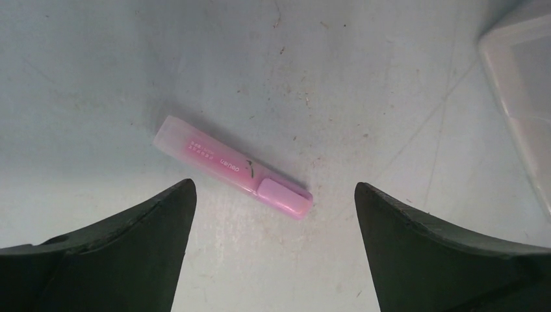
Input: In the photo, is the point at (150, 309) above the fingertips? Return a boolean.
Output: False.
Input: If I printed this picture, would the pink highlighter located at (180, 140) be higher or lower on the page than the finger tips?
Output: Higher.
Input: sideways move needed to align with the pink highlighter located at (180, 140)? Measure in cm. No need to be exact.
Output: 6cm left.
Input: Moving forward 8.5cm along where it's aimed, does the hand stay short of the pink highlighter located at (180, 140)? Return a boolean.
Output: False
